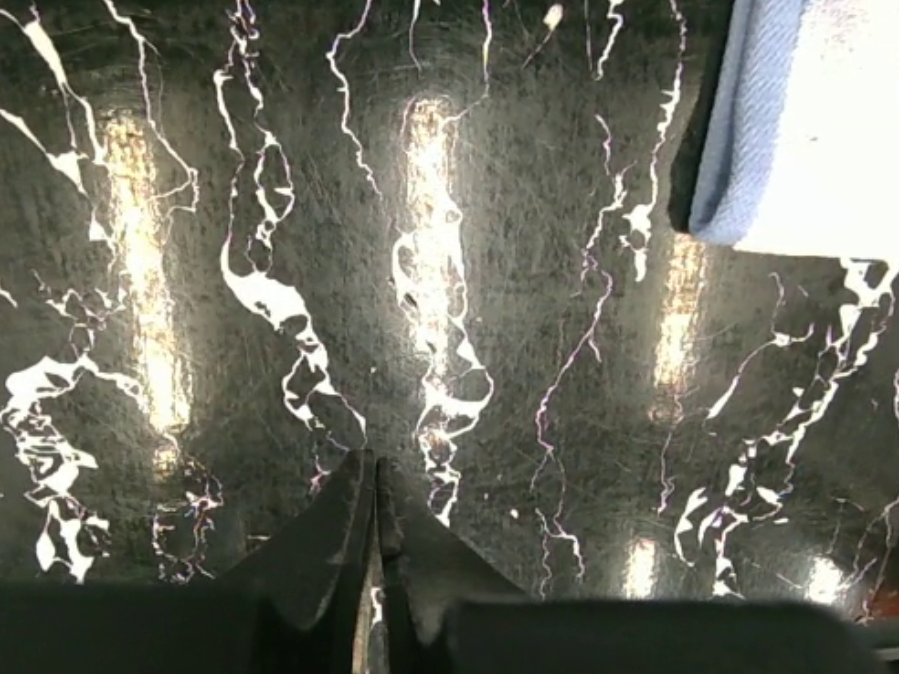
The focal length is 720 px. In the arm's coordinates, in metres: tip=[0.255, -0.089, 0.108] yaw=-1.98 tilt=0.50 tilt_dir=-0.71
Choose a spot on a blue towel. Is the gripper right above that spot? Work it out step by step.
Blue towel: at (834, 148)
Going straight down, the gripper lands at: (332, 326)
Offset right in the picture ≈ 0.161 m
Offset up in the picture ≈ 0.058 m
Picture right, in the arm's axes = (cos(yaw), sin(yaw)) = (cos(-1.98), sin(-1.98)) = (-0.398, -0.917)
Picture up, in the arm's axes = (-sin(yaw), cos(yaw)) = (0.917, -0.398)
Move = offset right × picture right + offset up × picture up = 0.161 × (-0.398, -0.917) + 0.058 × (0.917, -0.398) = (-0.011, -0.171) m
New position = tip + move = (0.255, -0.089) + (-0.011, -0.171) = (0.244, -0.260) m
Distance to move = √((-0.011)² + (-0.171)²) = 0.171 m
Lined up (within 0.02 m)? 0.171 ≥ 0.02, so no
